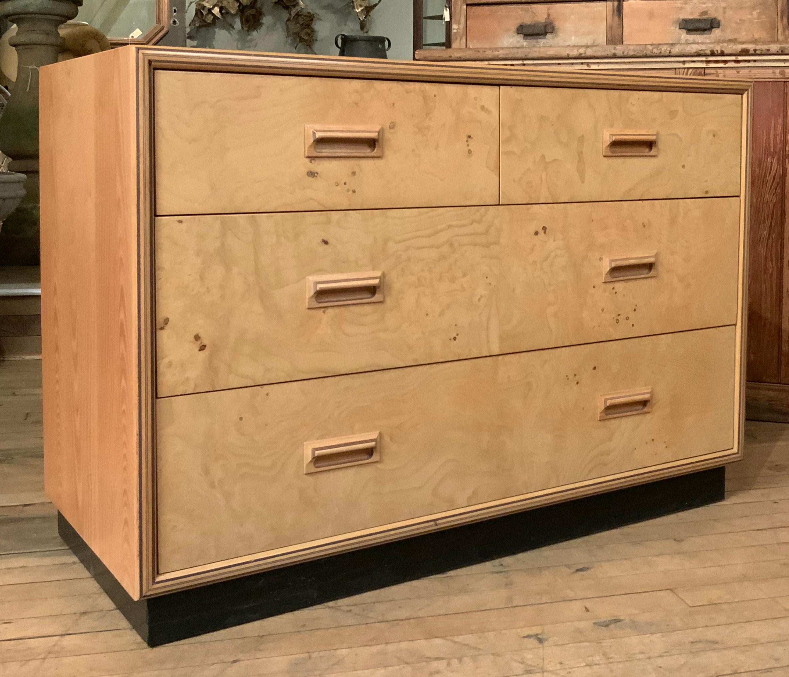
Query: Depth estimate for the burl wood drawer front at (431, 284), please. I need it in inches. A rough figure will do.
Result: The depth of the burl wood drawer front at (431, 284) is 99 inches.
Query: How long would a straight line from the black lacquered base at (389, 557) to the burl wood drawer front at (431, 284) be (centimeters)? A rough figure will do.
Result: The vector from the black lacquered base at (389, 557) to the burl wood drawer front at (431, 284) has a length of 49 centimeters.
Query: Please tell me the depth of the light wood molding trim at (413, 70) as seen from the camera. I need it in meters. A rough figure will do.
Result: The camera sees the light wood molding trim at (413, 70) at a depth of 2.42 meters.
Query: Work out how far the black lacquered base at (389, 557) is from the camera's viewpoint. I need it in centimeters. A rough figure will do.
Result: The range from the camera to the black lacquered base at (389, 557) is 257 centimeters.
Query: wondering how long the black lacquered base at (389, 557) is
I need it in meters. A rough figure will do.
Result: Based on the photo, the length of the black lacquered base at (389, 557) is estimated at 1.07 meters.
